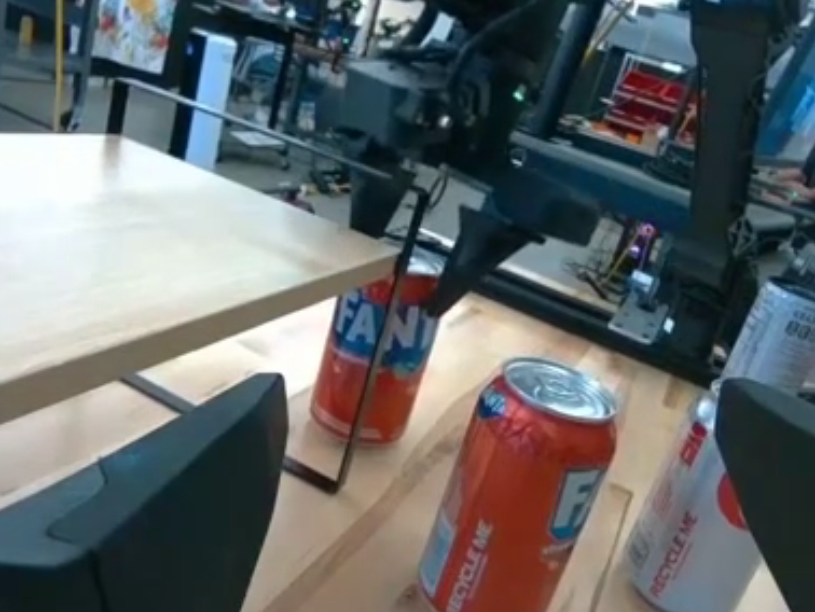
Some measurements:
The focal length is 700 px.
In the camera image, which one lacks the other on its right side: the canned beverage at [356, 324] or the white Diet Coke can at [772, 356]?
The white Diet Coke can.

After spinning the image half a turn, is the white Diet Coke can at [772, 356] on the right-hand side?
No.

